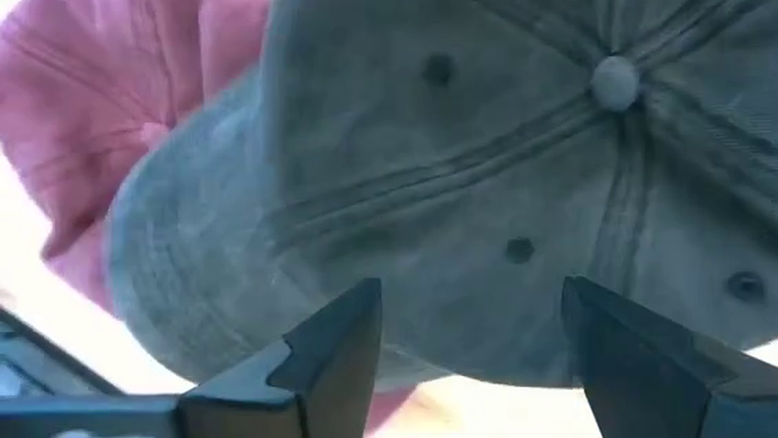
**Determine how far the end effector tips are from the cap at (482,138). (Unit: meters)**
0.040 m.

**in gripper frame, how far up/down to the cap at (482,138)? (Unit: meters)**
Up 0.038 m.

